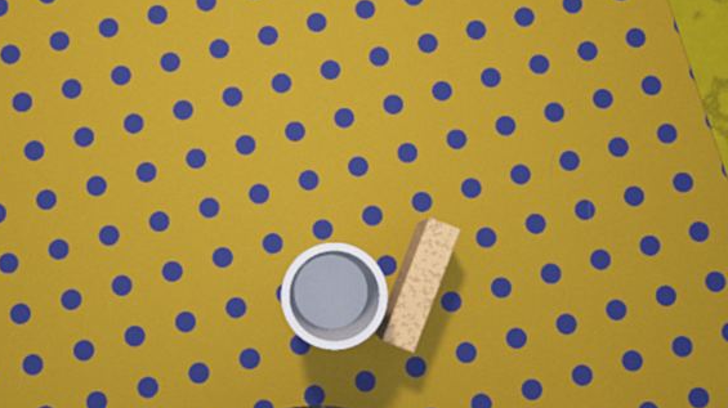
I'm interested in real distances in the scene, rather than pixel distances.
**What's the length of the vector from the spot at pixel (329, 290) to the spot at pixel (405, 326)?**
around 63 mm

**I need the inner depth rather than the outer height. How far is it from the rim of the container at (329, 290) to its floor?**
around 73 mm

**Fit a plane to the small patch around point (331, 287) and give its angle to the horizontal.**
around 0 degrees

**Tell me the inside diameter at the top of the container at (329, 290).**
around 47 mm

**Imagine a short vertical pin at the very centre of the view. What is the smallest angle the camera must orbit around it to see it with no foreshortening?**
around 82 degrees

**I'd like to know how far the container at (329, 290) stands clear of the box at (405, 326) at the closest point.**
around 8 mm

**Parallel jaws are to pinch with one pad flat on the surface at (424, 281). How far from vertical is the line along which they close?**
around 0 degrees

